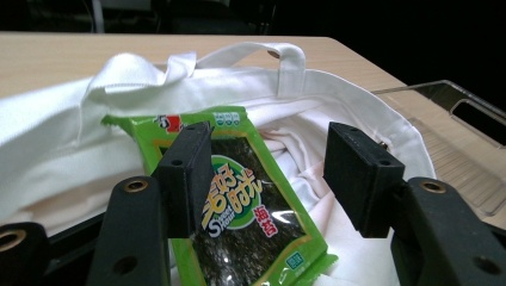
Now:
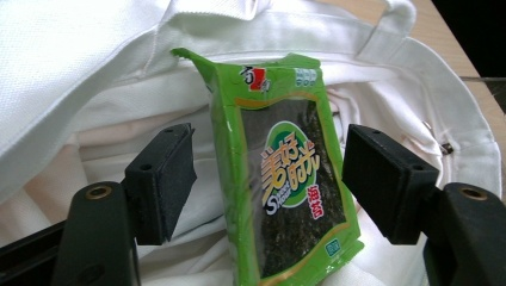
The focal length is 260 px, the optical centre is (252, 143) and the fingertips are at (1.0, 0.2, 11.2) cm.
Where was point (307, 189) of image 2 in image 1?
[253, 210]
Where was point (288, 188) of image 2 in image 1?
[231, 212]
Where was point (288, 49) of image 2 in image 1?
[214, 105]
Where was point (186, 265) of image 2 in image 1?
out of view
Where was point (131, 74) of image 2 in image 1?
[67, 144]
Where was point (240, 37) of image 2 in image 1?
[166, 103]
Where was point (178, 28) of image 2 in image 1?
[104, 103]
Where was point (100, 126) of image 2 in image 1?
[46, 196]
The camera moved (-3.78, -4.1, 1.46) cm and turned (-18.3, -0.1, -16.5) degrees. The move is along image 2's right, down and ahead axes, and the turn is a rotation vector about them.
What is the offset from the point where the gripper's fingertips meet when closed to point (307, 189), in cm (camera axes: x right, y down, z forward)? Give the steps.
Match in image 1: (253, 210)
Lens distortion: small
Corrected for the turn = (253, 210) rotated by (18.3, 0.1, 16.5) degrees = (247, 124)
Parallax in y = 124 - 189 = -65 px
Pixels from centre = 124 - 143 = -19 px
Depth = (focal length × move down - pixels from centre × move ahead) / parallax = (260 × (-4.1) - (-19) × 1.46) / (-65) = (-1066 - (-27.74)) / (-65) = -1038.26 / (-65) = 16.0 cm
Right of the camera = (x - centre x) × depth / focal length = (307 - 252) × 16.0 / 260 = 3.4 cm
Down from the camera = (y - centre y) × depth / focal length = (189 - 143) × 16.0 / 260 = 2.8 cm
From the fingertips = (right, down, depth) - fingertips = (3.4, 2.8, 16.0) - (1.0, 0.2, 11.2) = (2.4, 2.6, 4.8) cm
Is that point where the fingertips would close? no
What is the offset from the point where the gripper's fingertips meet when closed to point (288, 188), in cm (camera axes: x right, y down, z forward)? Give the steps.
Match in image 1: (231, 212)
Lens distortion: small
Corrected for the turn = (231, 212) rotated by (18.3, 0.1, 16.5) degrees = (226, 120)
Parallax in y = 120 - 188 = -68 px
Pixels from centre = 120 - 143 = -23 px
Depth = (focal length × move down - pixels from centre × move ahead) / parallax = (260 × (-4.1) - (-23) × 1.46) / (-68) = (-1066 - (-33.58)) / (-68) = -1032.42 / (-68) = 15.2 cm
Right of the camera = (x - centre x) × depth / focal length = (288 - 252) × 15.2 / 260 = 2.1 cm
Down from the camera = (y - centre y) × depth / focal length = (188 - 143) × 15.2 / 260 = 2.6 cm
From the fingertips = (right, down, depth) - fingertips = (2.1, 2.6, 15.2) - (1.0, 0.2, 11.2) = (1.1, 2.4, 4.0) cm
Is that point where the fingertips would close? no
